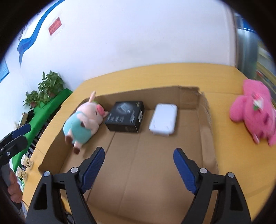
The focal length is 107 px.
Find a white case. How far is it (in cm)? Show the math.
Location: (164, 120)
Endpoints: (151, 117), (175, 121)
Apparent span = √((175 − 151)² + (121 − 117)²) = 24 px
Actual span ≈ 6.9 cm
Depth = focal length × actual span ÷ apparent span = 107 × 6.9 ÷ 24 = 30.8 cm
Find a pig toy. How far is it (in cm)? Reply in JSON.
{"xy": [82, 122], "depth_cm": 29.2}
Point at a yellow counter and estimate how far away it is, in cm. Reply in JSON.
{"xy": [173, 74], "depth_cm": 52.6}
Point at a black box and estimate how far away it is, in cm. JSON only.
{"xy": [125, 116], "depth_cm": 30.6}
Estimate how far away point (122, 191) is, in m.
0.202
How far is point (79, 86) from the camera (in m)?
0.832
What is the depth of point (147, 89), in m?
0.315
